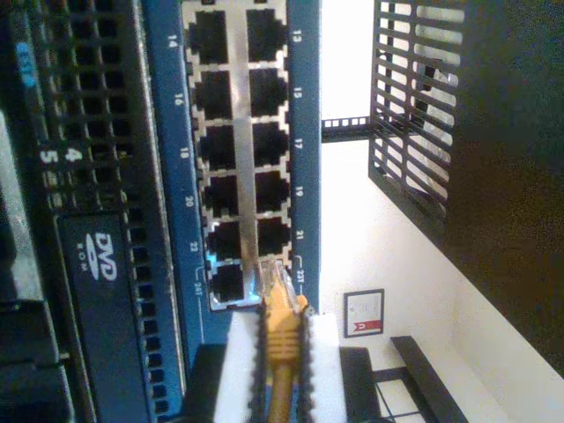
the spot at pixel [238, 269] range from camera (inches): 6.3
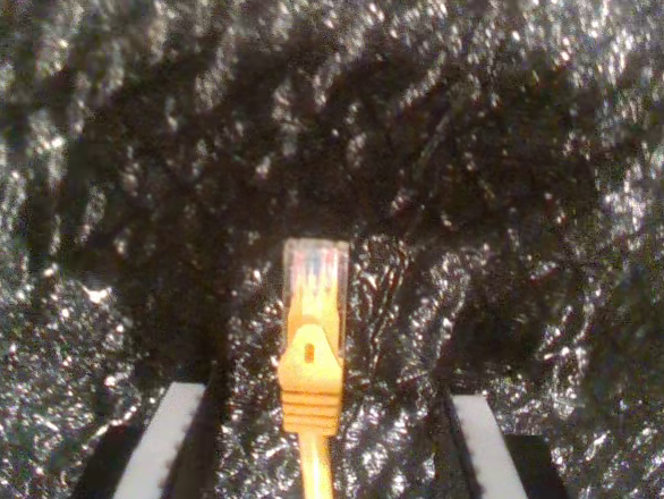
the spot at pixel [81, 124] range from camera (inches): 4.4
